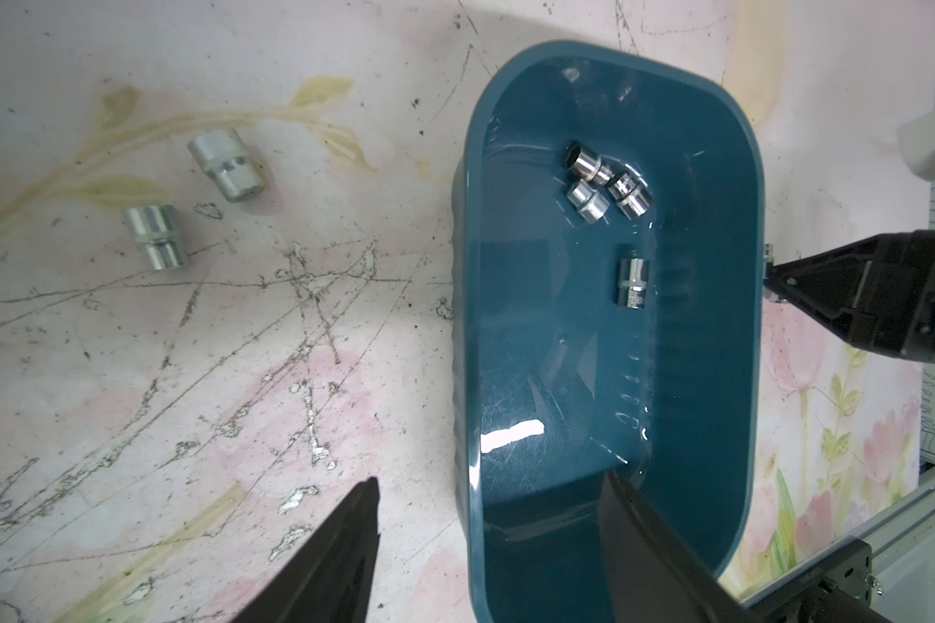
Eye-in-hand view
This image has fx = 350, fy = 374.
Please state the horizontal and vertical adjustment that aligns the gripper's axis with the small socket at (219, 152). 106 mm to the left, 76 mm up
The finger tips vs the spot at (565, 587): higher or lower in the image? higher
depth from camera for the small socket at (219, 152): 137 mm
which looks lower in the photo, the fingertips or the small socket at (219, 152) the fingertips
